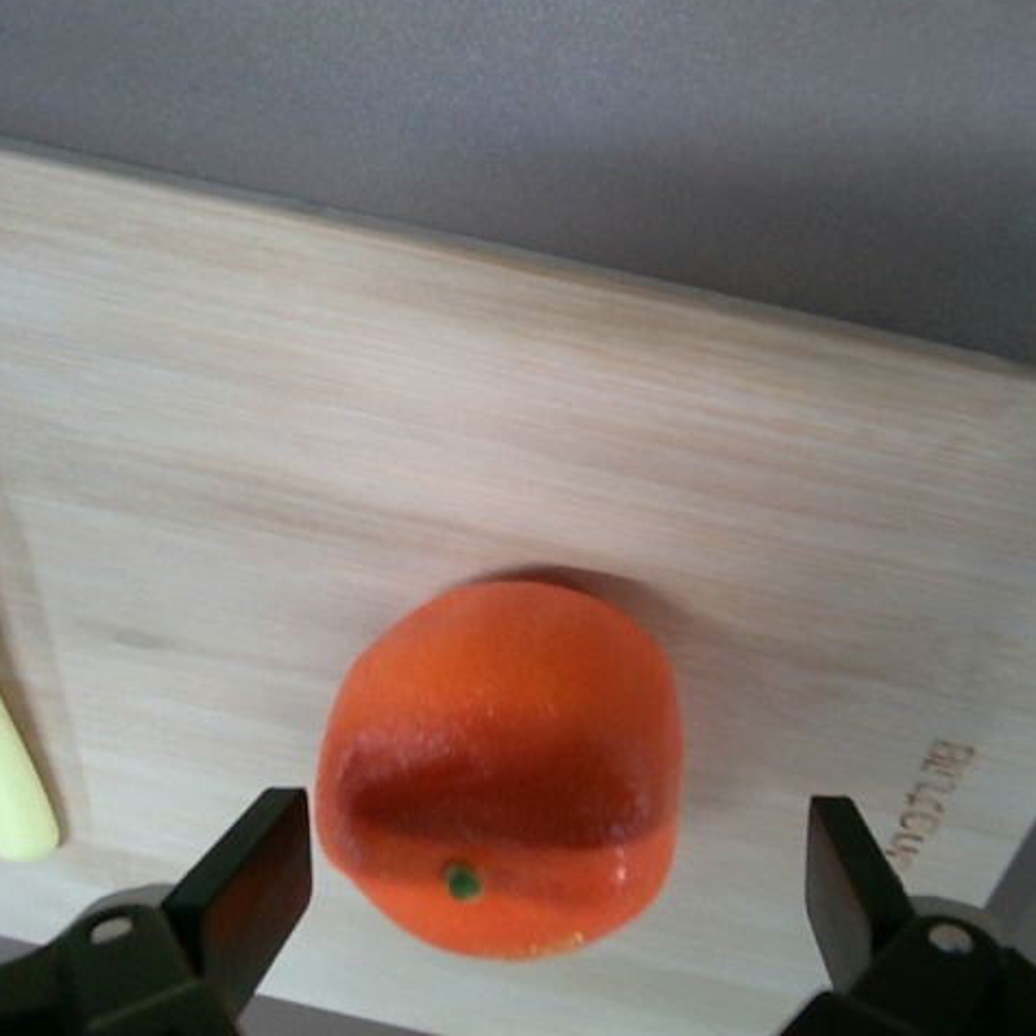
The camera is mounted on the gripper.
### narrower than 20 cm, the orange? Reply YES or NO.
YES

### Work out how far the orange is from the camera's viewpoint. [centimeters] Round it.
14

